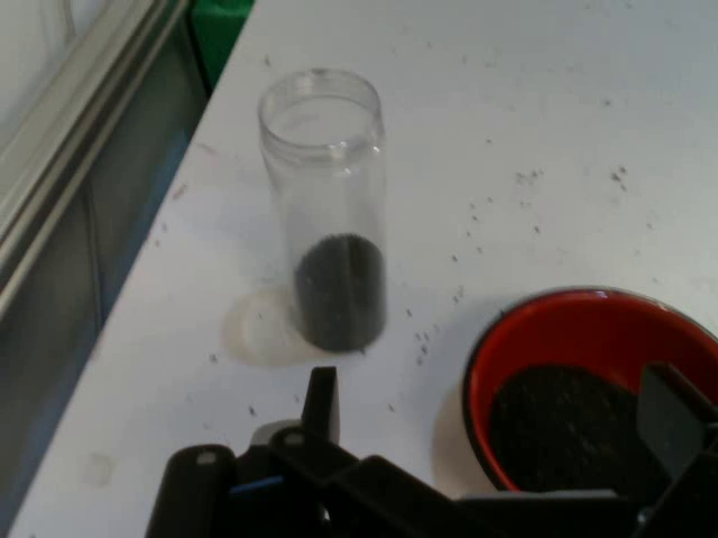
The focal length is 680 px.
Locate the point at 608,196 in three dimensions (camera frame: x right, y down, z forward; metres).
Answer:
(0.194, -0.057, 0.531)

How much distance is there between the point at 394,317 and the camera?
472 millimetres

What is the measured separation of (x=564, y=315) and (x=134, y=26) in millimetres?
569

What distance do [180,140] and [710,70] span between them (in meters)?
0.733

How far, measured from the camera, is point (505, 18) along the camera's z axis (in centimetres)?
68.8

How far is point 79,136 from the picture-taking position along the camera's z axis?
644 mm

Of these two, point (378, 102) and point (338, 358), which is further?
point (338, 358)

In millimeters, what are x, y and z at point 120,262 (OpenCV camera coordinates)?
(-317, -9, 909)

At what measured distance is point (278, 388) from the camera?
44.0 cm

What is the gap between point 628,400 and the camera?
0.402 meters

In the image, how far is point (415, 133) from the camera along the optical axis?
0.590 meters

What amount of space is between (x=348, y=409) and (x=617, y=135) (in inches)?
13.18

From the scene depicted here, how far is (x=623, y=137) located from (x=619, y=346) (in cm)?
23.6

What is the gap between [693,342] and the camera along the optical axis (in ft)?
1.241

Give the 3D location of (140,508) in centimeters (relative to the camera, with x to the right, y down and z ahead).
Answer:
(-12.6, 13.9, 39.7)

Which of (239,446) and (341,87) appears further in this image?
(239,446)

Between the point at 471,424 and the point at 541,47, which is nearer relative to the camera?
the point at 471,424

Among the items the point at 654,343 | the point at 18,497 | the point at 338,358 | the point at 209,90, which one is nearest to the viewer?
the point at 654,343

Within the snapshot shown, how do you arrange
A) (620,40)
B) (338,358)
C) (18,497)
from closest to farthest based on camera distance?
(338,358) → (620,40) → (18,497)

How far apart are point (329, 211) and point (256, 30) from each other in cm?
42.0

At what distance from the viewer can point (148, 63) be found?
2.513 ft

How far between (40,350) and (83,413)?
342 millimetres

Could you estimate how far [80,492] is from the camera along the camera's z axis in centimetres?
40.4
